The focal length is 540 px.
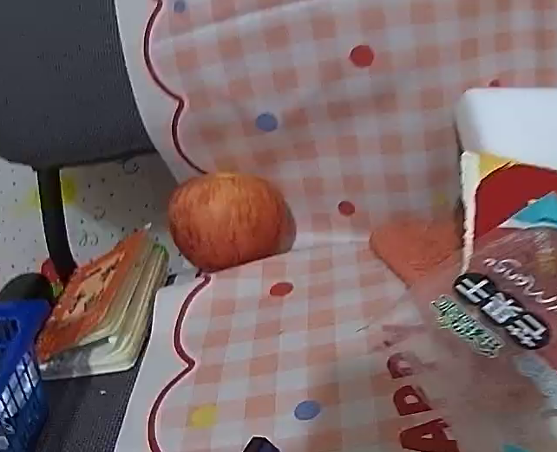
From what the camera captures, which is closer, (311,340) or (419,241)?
(311,340)

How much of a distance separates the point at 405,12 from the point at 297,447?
0.833 ft

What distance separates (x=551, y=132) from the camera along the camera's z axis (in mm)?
295

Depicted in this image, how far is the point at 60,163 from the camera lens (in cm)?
38.6

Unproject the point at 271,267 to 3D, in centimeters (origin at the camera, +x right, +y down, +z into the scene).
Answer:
(-0.4, 2.6, 34.4)

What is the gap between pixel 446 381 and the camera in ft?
0.707

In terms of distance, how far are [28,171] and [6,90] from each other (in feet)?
0.555

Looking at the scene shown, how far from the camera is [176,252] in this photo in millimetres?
383

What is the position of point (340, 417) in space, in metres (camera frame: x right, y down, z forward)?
(0.024, 0.081, 0.217)

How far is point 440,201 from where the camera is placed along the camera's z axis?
1.191 feet

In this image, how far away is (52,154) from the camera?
14.96 inches

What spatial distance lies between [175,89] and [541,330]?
0.277 meters

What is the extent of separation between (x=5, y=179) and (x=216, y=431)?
1.361 feet

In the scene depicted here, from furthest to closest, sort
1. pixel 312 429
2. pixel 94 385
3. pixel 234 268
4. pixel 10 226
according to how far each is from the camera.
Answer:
pixel 10 226 > pixel 234 268 > pixel 94 385 > pixel 312 429

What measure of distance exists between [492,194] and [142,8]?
0.835ft

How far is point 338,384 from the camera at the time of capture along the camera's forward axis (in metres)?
0.236

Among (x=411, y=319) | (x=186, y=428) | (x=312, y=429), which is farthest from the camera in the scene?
(x=411, y=319)

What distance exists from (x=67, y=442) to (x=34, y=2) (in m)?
0.292

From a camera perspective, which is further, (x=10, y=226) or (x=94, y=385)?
(x=10, y=226)

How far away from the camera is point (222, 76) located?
1.133ft

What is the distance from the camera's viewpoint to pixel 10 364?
22.1cm

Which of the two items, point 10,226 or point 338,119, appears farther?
point 10,226

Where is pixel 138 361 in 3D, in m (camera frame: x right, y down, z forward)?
(-0.083, 0.073, 0.295)
